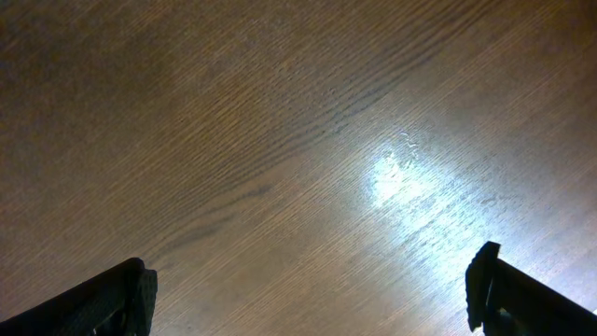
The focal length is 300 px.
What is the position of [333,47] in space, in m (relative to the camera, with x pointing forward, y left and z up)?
(0.218, -0.027, 0.086)

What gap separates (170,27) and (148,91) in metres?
0.043

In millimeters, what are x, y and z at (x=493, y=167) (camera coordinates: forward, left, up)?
(273, -180, -1)

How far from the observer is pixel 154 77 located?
200 millimetres

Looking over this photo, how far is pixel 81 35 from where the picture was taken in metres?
0.186

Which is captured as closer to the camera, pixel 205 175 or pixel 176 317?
pixel 205 175

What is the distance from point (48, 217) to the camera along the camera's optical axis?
0.683 feet

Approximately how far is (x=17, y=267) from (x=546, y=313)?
29.4 centimetres

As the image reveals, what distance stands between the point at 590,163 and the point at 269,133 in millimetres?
319

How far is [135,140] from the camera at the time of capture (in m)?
0.207

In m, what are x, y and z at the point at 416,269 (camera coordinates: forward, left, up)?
(0.285, -0.114, -0.097)

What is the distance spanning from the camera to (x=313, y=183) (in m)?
0.241

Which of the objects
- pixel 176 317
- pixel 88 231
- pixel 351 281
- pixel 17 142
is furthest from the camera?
pixel 351 281

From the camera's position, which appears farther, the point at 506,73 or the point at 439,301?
the point at 439,301

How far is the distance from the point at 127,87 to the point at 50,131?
57mm

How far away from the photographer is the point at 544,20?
0.246 m

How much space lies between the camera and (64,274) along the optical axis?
22.1cm

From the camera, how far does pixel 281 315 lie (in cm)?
26.8

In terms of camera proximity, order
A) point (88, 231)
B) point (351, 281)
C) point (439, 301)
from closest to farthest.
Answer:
point (88, 231) < point (351, 281) < point (439, 301)

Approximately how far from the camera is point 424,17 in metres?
0.226

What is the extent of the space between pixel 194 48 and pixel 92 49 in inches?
2.43

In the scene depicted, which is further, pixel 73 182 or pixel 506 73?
pixel 506 73

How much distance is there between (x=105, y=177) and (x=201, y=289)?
11.4 cm
